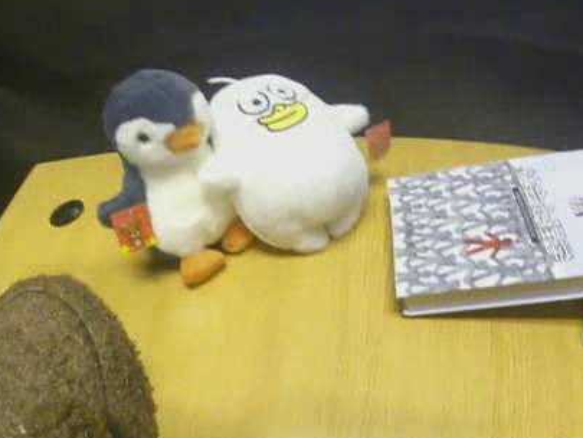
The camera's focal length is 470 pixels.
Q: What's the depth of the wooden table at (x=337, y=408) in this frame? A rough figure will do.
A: 15 inches.
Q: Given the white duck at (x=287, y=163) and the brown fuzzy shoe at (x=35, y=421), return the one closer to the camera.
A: The brown fuzzy shoe.
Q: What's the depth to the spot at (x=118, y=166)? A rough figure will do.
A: 28 inches.
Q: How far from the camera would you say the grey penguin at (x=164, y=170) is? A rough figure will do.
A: 17 inches.
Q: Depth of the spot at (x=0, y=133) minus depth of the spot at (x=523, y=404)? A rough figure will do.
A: 17 inches.
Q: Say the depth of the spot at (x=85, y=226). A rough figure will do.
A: 24 inches.
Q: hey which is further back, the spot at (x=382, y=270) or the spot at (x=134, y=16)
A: The spot at (x=134, y=16).
